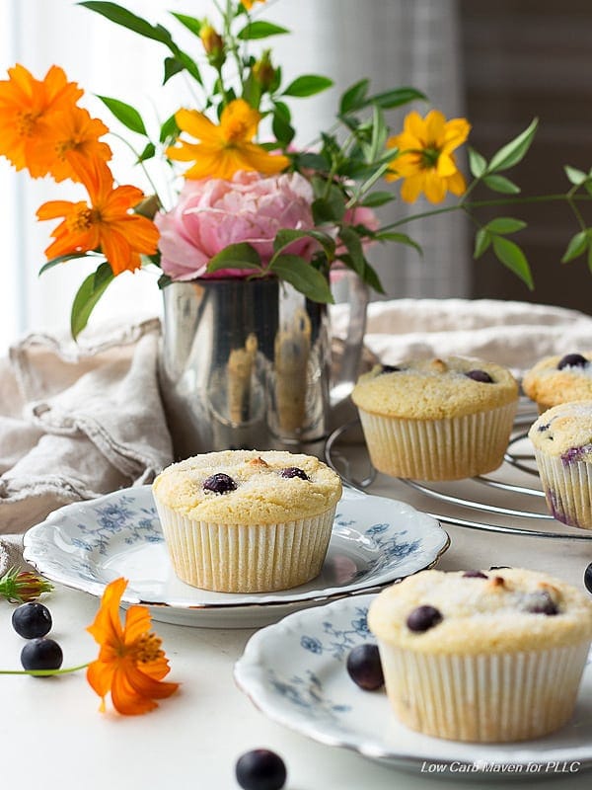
- depth reading for the spot at x=481, y=617: 21.1 in
- the pink peony at x=233, y=220/the baked muffin top at x=249, y=486 closer to camera: the baked muffin top
- measured depth of the blueberry muffin at x=247, y=517: 25.5 in
- sensor-to-white paper muffin liner at x=246, y=551 distance: 25.7 in
- the orange cosmos flower at x=127, y=656 depth: 22.6 in
- real distance the white china plate at x=154, y=581 to the orange cosmos flower at x=127, y=656: 4.1 in
- camera depth of the spot at x=488, y=657: 20.8 in
